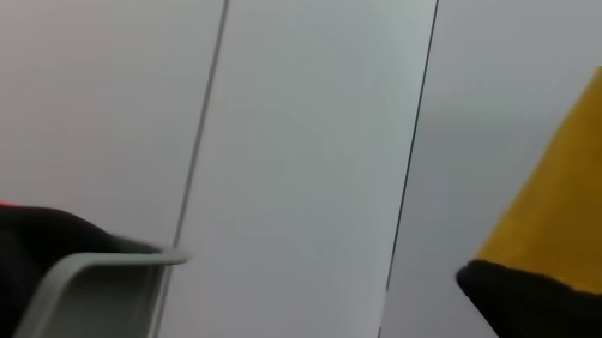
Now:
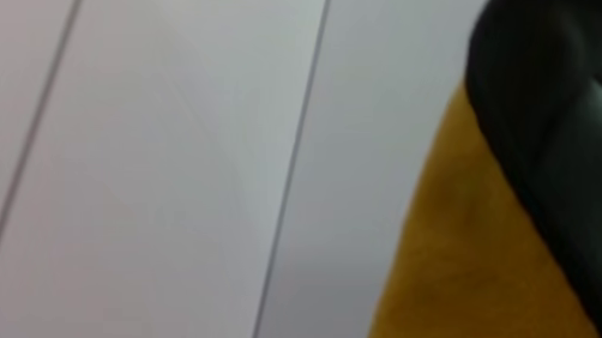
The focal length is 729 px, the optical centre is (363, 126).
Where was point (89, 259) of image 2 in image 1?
[277, 106]
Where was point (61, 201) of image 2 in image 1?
[254, 58]
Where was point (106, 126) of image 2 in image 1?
out of view
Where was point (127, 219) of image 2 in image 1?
[304, 73]
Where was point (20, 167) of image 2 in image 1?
[222, 29]
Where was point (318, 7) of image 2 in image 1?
out of view
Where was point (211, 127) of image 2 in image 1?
out of view
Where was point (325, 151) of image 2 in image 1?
[467, 8]
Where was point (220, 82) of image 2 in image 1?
out of view
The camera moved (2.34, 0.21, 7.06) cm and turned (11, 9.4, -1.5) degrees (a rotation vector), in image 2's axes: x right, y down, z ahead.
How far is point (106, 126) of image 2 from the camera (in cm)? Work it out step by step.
Same point in image 1: out of view, so can't triangulate
Depth ≈ 57.0 cm
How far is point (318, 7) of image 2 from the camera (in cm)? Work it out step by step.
Same point in image 1: out of view, so can't triangulate
Depth ≈ 88.2 cm
